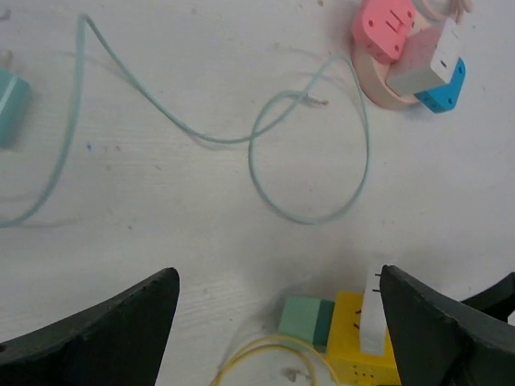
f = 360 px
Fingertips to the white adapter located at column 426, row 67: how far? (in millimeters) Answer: 249
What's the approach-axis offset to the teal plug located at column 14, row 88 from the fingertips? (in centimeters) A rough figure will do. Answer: 13
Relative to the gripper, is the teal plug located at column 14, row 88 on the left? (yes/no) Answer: yes
